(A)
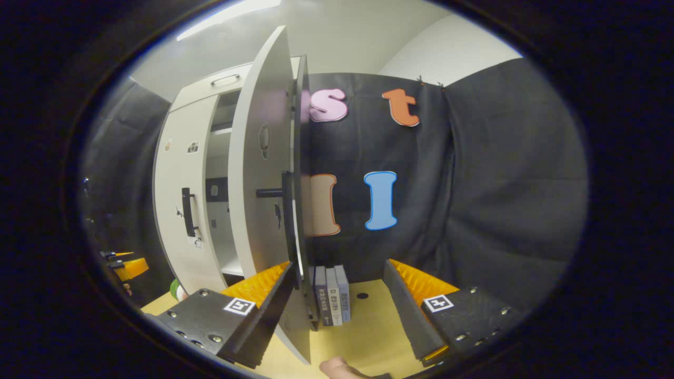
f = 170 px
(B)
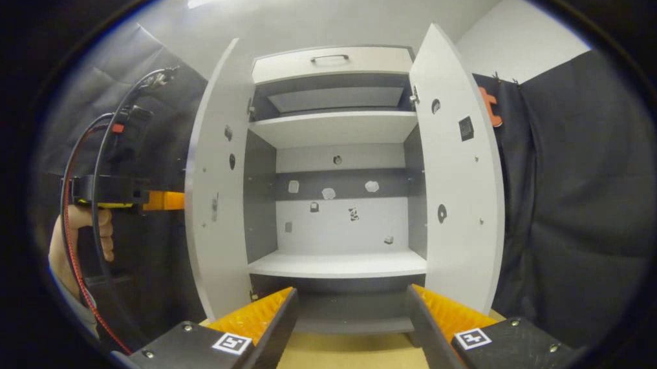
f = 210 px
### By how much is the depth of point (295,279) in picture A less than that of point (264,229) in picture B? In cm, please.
54.6

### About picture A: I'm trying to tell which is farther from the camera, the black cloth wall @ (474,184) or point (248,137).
black cloth wall @ (474,184)

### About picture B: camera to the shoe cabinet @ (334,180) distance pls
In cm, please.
81.1

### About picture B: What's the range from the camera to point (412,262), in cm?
47.7

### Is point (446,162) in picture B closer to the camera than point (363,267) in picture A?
Yes.

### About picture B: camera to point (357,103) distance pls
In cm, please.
75.5

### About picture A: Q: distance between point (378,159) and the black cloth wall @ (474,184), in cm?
53.5

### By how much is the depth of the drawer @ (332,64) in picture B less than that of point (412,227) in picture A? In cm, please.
32.7

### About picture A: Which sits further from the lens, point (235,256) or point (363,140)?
point (363,140)

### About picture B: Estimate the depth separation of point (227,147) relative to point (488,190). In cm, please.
25.7

